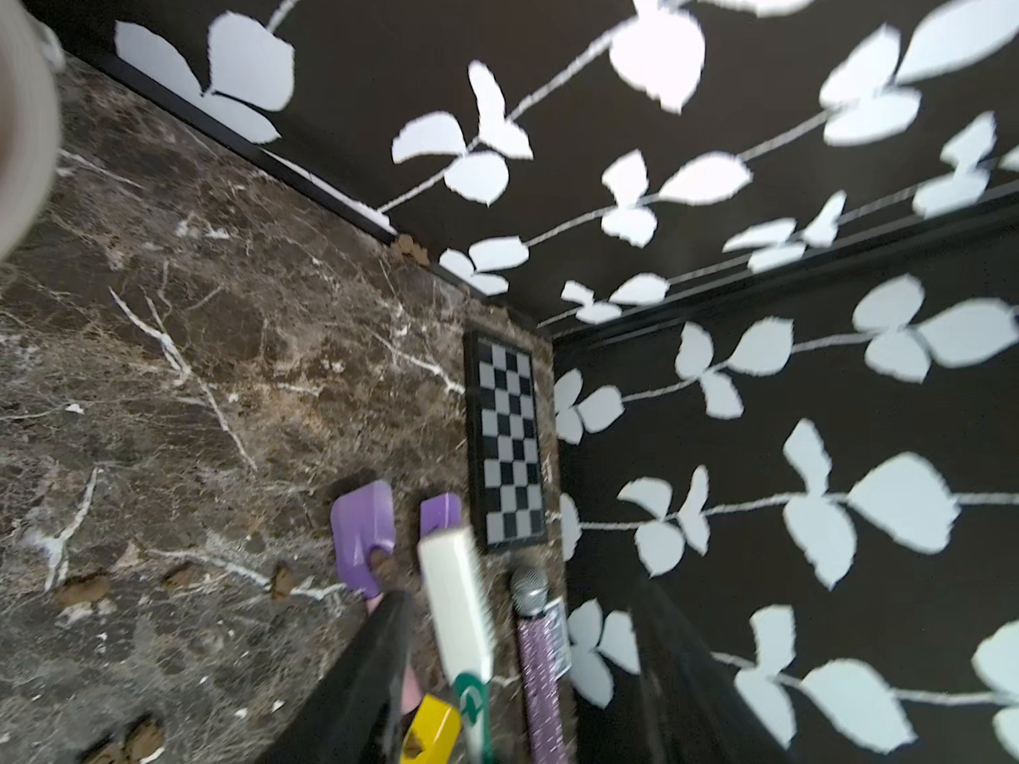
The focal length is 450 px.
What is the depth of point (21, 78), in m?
0.18
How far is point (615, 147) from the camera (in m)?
0.50
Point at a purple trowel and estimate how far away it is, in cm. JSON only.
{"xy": [364, 508], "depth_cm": 45.1}
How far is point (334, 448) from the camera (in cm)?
45.8
